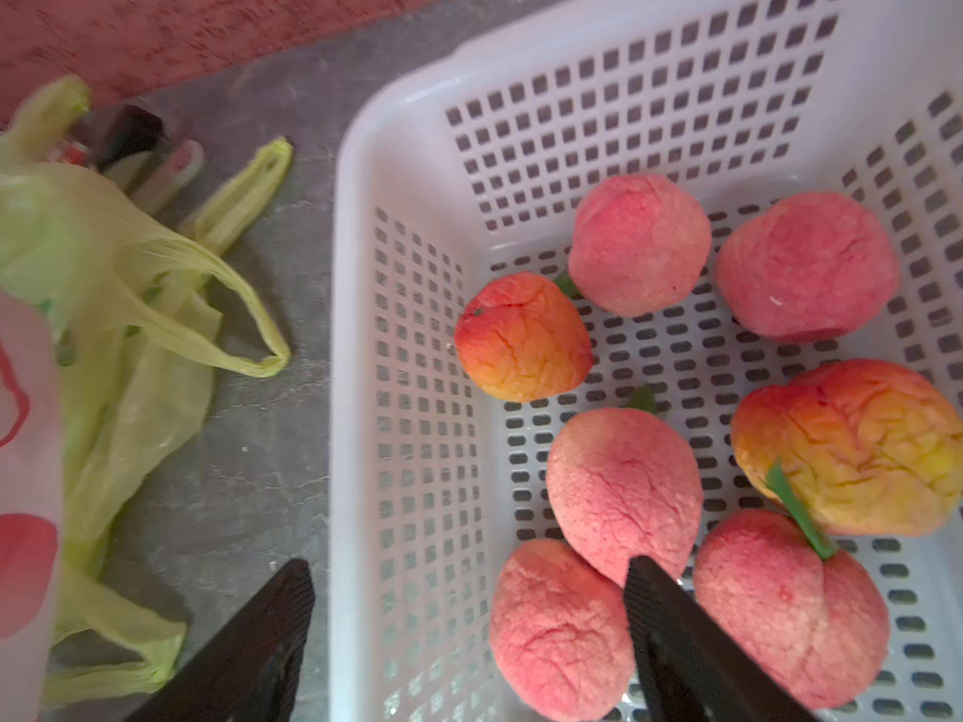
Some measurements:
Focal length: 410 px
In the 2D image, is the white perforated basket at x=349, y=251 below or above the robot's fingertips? The white perforated basket at x=349, y=251 appears above the robot's fingertips in the 2D image.
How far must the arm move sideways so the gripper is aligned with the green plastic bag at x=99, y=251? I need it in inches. I'd say 10.6 inches to the left.
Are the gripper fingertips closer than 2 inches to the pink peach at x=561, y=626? no
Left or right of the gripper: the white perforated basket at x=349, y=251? Left!
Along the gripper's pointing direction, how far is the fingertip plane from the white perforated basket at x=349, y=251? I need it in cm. Looks like 11.7 centimetres.
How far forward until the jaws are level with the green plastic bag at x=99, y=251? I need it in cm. 23.2 centimetres in the pointing direction.
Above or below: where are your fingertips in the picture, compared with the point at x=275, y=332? In the picture, the fingertips are below the point at x=275, y=332.
